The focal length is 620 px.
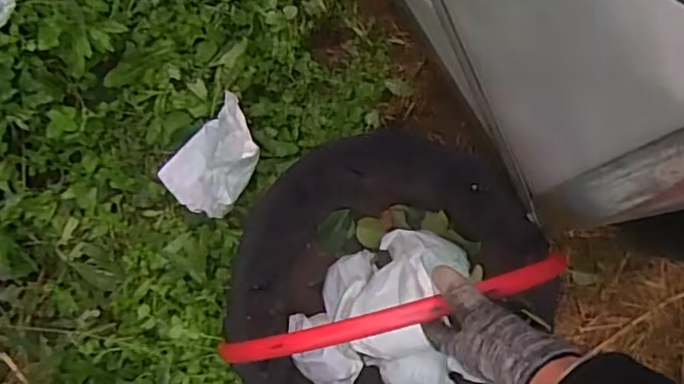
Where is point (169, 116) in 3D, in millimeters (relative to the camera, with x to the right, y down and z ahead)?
(-269, -117, 973)

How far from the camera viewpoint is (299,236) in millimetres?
819

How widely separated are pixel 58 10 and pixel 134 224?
0.34 meters

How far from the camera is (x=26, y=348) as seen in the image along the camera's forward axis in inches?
35.83

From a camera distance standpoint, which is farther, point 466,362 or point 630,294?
point 630,294

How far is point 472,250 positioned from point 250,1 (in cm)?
51.7

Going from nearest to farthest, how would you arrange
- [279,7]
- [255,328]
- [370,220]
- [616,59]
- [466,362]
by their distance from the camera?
[616,59] → [466,362] → [255,328] → [370,220] → [279,7]

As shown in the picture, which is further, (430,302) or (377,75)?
(377,75)

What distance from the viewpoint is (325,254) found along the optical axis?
0.90 m

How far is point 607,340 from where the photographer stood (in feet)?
2.97

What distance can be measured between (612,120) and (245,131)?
0.53 metres

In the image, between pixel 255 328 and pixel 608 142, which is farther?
pixel 255 328

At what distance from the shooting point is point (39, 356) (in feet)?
2.97

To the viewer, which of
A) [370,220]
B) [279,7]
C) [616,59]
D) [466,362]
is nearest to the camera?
[616,59]

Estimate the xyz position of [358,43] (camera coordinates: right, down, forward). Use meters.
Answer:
(0.025, -0.235, 0.986)

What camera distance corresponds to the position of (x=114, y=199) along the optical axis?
98.7 cm

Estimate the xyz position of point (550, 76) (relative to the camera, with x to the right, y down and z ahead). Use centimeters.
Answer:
(17.6, -9.8, 52.8)

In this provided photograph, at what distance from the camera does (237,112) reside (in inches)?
34.86

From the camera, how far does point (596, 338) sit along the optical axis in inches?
35.71

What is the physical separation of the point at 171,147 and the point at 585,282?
0.65 metres

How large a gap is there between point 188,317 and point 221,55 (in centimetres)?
40.3

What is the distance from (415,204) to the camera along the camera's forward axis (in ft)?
2.94

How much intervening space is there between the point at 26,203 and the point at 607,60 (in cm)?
84.7
